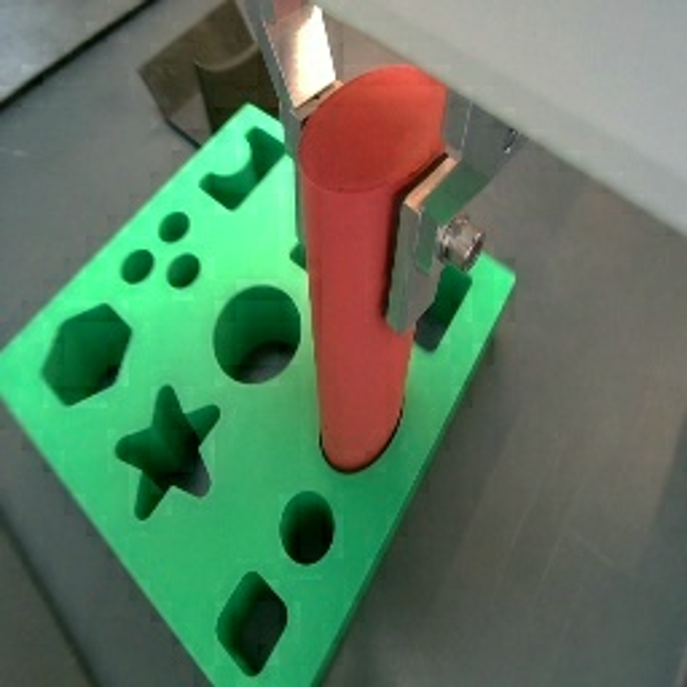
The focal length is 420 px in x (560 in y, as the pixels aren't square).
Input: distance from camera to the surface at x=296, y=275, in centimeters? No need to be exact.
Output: 27 centimeters.
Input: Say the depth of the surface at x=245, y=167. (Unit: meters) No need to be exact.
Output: 0.31 meters.
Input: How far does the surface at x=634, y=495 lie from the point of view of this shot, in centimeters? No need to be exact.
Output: 25 centimeters.
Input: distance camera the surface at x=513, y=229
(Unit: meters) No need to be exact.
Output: 0.34 meters.
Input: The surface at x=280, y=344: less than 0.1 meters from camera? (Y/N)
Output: N.
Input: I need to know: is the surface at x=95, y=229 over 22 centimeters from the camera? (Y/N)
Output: Y.
